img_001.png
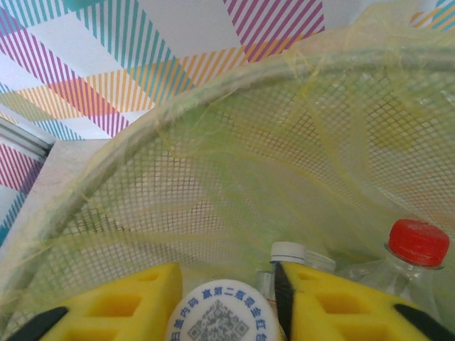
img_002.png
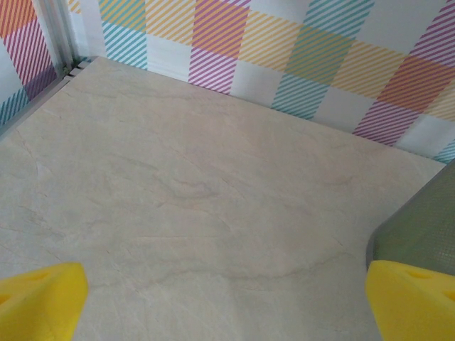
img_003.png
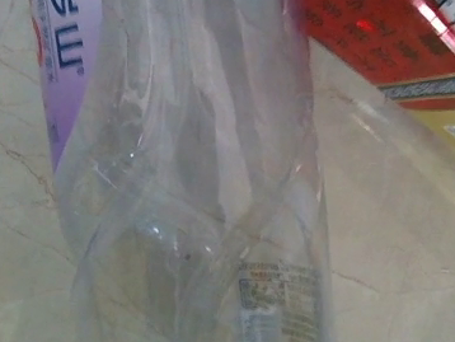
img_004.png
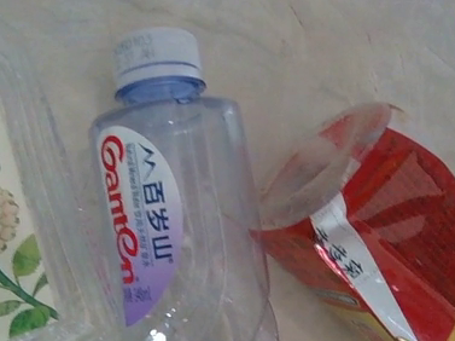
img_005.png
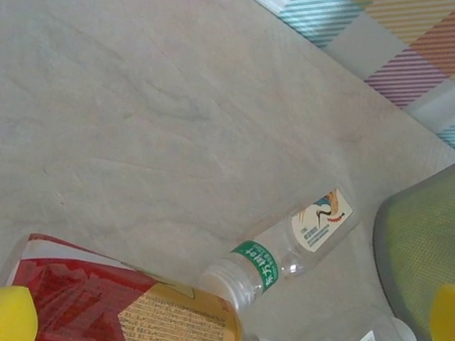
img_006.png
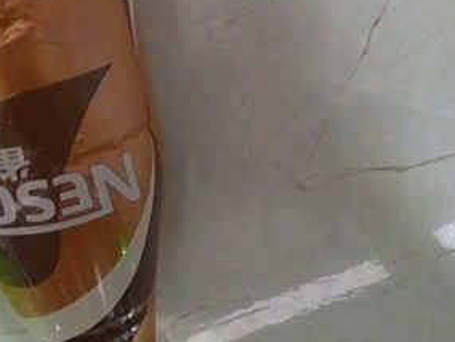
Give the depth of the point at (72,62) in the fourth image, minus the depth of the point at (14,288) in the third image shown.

6.8 centimetres.

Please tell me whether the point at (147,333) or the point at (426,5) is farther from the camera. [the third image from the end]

The point at (426,5).

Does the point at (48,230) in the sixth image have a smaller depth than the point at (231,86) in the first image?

No.

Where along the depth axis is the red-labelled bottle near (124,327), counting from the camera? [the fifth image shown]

About 21.2 centimetres.

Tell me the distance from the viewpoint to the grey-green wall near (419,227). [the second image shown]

About 30.8 centimetres.

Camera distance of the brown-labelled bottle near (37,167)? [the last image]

About 13.1 centimetres.

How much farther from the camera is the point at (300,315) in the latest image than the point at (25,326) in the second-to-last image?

10.7 centimetres.

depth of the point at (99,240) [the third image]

About 12.9 centimetres.

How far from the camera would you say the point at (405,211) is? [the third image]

About 15.6 centimetres.

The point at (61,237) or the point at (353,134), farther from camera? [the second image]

The point at (353,134).

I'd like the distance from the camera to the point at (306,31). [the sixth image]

About 17.7 centimetres.

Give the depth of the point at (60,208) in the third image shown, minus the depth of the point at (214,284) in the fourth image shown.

-2.8 centimetres.

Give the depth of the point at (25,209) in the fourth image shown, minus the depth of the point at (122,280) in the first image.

4.9 centimetres.

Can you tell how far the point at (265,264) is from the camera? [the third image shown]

About 14.0 centimetres.

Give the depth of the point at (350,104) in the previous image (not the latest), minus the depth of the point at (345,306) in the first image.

48.0 centimetres.

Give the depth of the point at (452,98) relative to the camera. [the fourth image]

About 26.8 centimetres.

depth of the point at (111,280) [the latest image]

About 15.1 centimetres.

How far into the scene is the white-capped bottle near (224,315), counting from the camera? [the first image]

About 6.9 centimetres.

